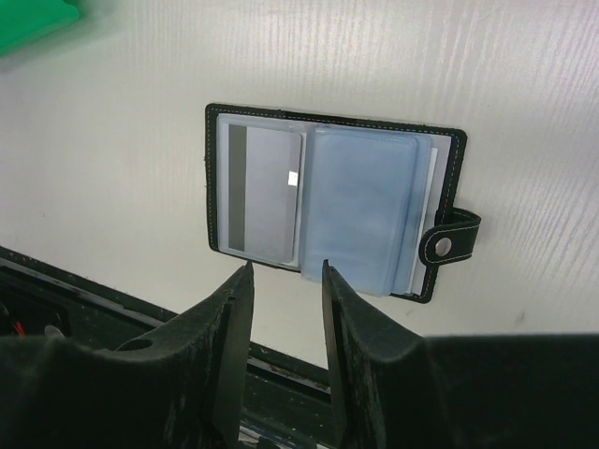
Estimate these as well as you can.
the card holder at pixel (309, 189) z distance from camera:
22.2 cm
the card holder at pixel (309, 189) left/right of gripper:
Right
